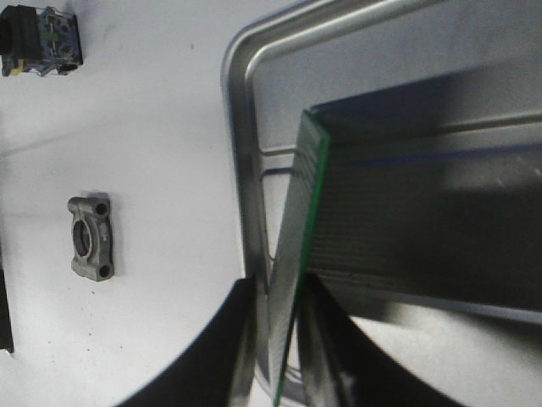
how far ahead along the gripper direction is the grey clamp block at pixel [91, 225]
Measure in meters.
about 0.146 m
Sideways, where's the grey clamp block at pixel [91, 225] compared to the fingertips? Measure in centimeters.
left by 11.8 cm
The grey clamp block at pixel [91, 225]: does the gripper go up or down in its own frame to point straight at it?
down
